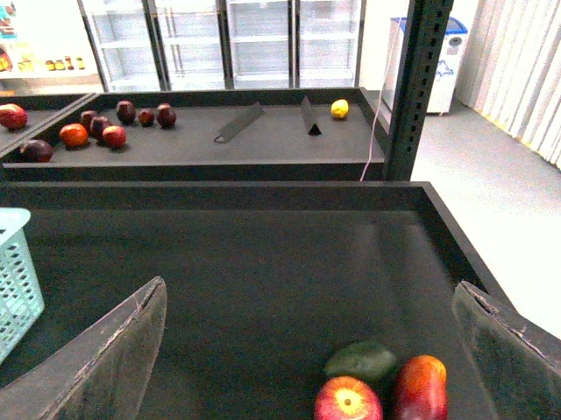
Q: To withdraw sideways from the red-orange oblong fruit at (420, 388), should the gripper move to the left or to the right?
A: left
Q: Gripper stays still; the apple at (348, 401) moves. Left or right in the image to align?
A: left
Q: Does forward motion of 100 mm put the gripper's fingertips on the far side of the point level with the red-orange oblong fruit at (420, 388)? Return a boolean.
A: false
